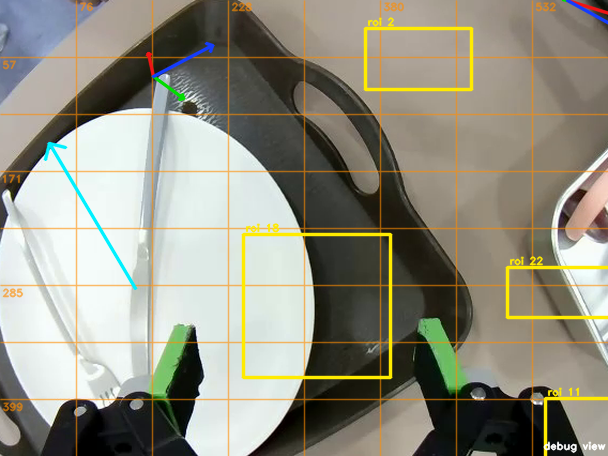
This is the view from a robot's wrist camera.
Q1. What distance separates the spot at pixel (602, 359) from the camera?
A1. Approximately 6.5 inches.

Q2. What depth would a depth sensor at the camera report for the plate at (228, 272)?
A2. It's roughly 9.1 inches from the lens.

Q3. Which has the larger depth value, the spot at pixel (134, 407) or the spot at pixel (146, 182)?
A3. It would be the spot at pixel (146, 182).

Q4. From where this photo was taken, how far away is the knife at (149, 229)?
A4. About 9.5 inches from the camera.

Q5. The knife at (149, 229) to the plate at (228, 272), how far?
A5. My estimate is 2.5 inches.

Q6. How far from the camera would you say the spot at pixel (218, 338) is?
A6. 9.0 inches or so.

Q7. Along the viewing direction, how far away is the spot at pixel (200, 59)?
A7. That's 10.4 inches.

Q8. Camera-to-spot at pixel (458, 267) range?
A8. About 9.1 inches from the camera.

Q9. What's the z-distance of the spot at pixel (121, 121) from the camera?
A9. The depth is 9.5 inches.

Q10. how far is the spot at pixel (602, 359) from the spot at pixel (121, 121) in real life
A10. ~13.3 inches

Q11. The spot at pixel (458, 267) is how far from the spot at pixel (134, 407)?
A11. roughly 8.0 inches

